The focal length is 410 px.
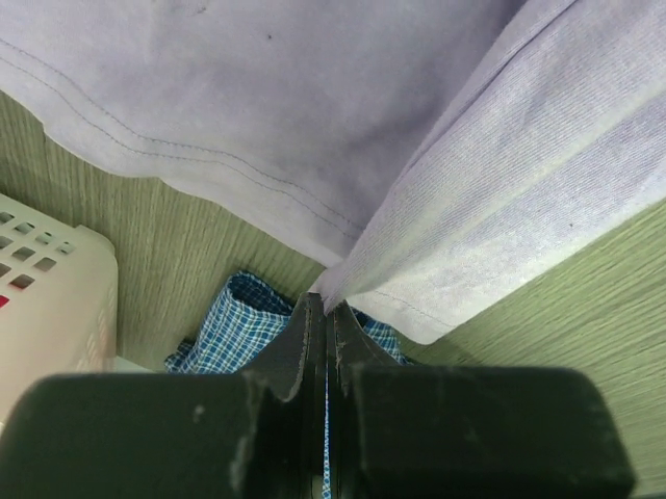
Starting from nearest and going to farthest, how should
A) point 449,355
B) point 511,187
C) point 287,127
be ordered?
point 511,187 → point 287,127 → point 449,355

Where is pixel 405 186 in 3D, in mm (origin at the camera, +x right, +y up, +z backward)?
(20, 18, -116)

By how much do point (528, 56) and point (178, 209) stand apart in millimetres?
155

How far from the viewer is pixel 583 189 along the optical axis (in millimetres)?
128

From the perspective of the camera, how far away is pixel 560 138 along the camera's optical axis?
111mm

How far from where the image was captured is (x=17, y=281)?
0.579ft

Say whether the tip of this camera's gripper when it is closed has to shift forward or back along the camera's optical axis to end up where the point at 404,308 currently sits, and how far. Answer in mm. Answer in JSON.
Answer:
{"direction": "forward", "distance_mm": 36}

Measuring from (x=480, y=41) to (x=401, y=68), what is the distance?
2.3 centimetres

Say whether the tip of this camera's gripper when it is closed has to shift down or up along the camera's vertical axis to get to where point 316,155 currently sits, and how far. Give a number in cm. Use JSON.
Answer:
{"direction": "up", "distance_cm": 5.4}

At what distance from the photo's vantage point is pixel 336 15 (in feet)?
0.387

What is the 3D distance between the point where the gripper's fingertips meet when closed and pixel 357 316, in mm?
51

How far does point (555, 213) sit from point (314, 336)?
93 millimetres

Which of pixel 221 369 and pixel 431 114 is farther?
pixel 221 369

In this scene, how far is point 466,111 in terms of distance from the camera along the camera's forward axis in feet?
0.359

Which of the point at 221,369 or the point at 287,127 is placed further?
the point at 221,369

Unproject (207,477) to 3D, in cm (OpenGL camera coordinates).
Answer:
(-0.9, -1.6, -2.9)

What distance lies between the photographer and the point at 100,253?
0.698 feet

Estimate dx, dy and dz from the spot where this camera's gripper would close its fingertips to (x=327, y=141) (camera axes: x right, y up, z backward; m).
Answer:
(0.001, 0.058, 0.002)

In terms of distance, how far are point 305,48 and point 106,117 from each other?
7.2 centimetres

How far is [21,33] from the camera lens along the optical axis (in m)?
0.148

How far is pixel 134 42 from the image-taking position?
0.139m

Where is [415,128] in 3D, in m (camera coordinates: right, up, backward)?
(0.027, 0.041, -0.136)

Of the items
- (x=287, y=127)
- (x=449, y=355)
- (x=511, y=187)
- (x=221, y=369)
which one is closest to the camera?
(x=511, y=187)

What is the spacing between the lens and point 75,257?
0.656 feet

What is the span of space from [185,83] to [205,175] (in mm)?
34

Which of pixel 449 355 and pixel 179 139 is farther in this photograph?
pixel 449 355

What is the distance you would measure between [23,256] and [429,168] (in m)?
0.189
